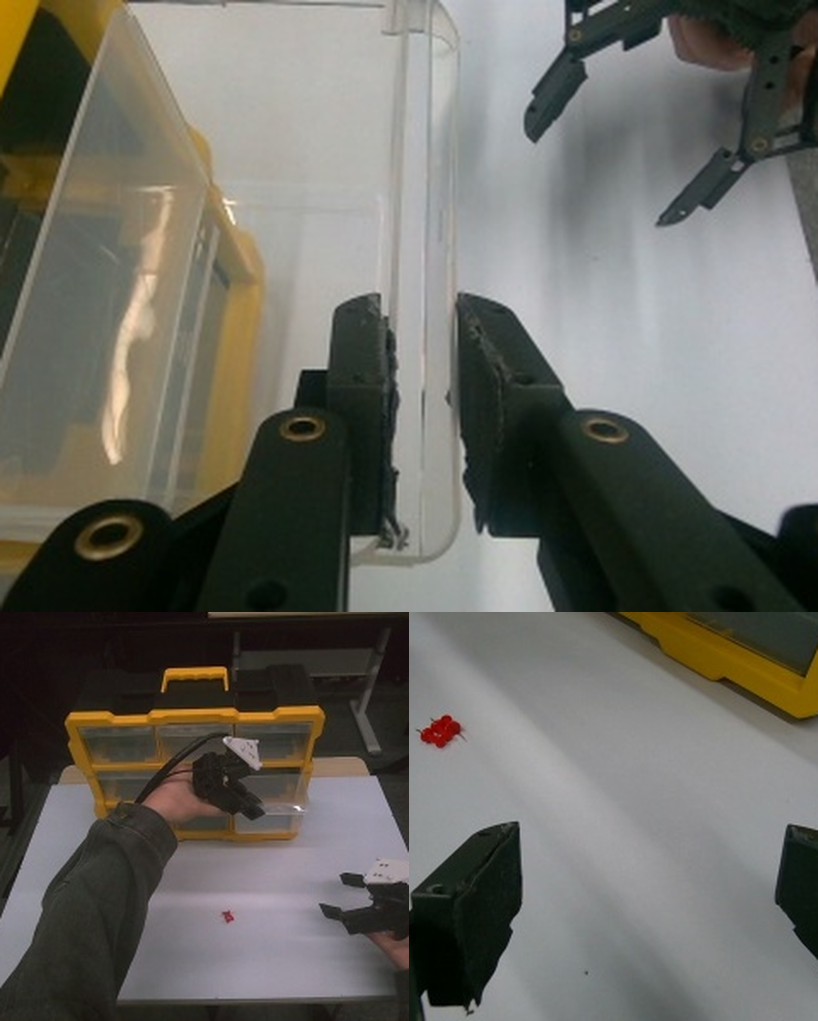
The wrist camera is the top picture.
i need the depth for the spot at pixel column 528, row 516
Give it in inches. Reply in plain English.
The distance between the lens and the spot at pixel column 528, row 516 is 3.3 in.

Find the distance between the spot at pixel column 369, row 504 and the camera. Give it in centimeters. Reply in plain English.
The spot at pixel column 369, row 504 is at a depth of 7.9 cm.

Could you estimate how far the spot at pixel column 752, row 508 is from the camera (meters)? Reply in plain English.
The distance from the camera to the spot at pixel column 752, row 508 is 0.280 m.

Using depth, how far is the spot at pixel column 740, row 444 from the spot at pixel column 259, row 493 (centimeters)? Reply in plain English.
The spot at pixel column 740, row 444 and the spot at pixel column 259, row 493 sit about 29.9 cm from each other.

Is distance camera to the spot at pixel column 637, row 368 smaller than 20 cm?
no

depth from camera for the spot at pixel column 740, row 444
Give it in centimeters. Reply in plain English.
From the lens, the spot at pixel column 740, row 444 is about 29.1 cm away.

